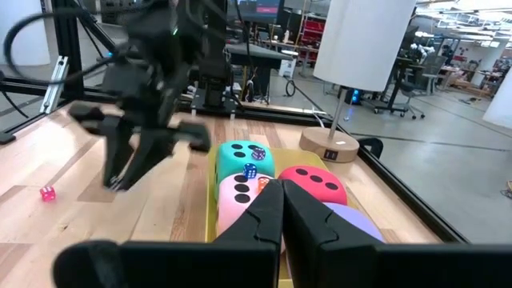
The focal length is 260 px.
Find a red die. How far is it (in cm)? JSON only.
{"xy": [315, 179], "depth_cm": 34.2}
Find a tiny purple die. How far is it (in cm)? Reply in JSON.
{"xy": [258, 151], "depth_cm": 37.0}
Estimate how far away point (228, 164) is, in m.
0.36
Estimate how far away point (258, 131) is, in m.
0.69
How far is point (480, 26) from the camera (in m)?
4.53
